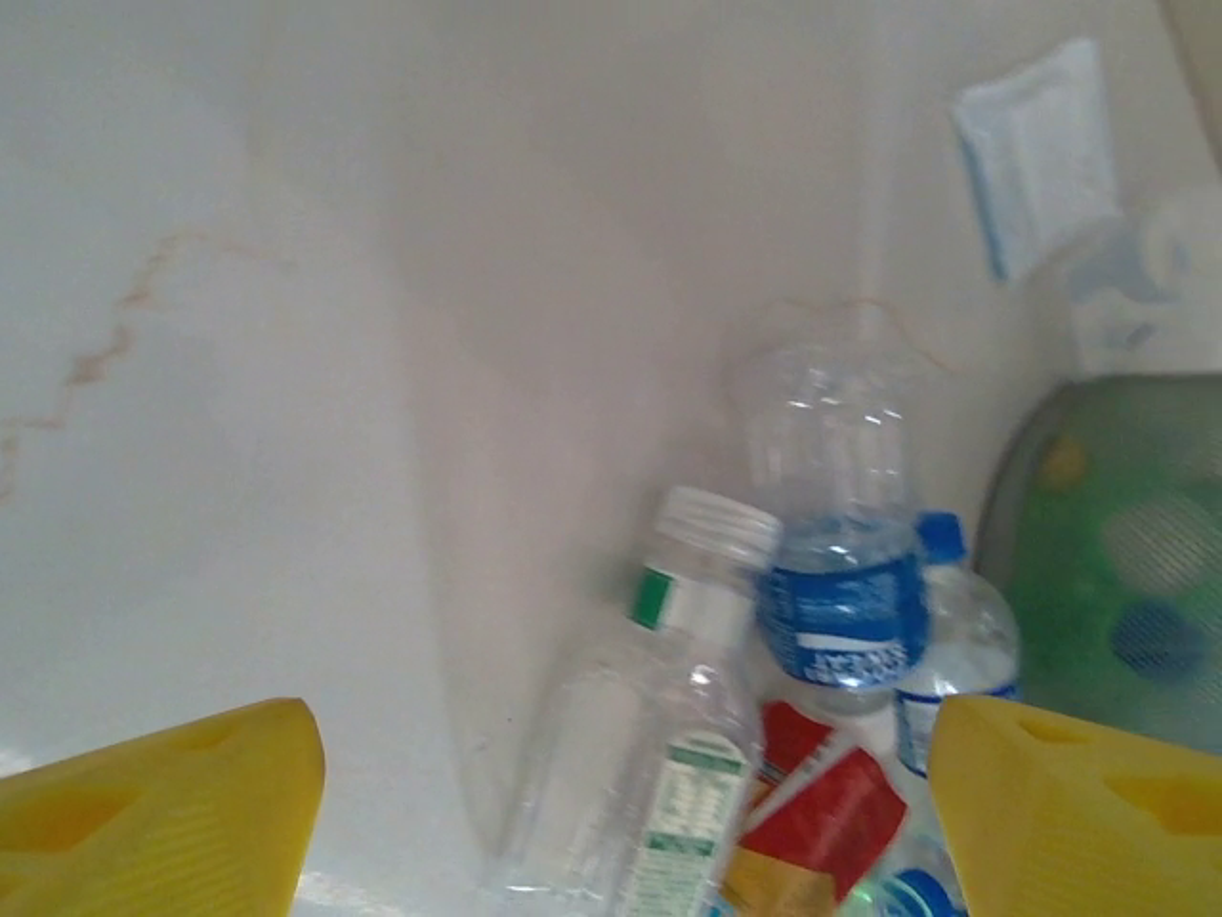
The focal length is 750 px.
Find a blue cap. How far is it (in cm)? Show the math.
Location: (940, 530)
Endpoints: (935, 512), (947, 562)
Span in pixels = sqrt((947 - 935)^2 + (562 - 512)^2) = 51 px
Physical span ≈ 2.2 cm
Distance from the camera = focal length * physical span / span in pixels = 750 * 2.2 / 51 = 32.4 cm
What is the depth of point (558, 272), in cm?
25.3
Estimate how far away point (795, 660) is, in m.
0.276
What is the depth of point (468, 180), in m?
0.234
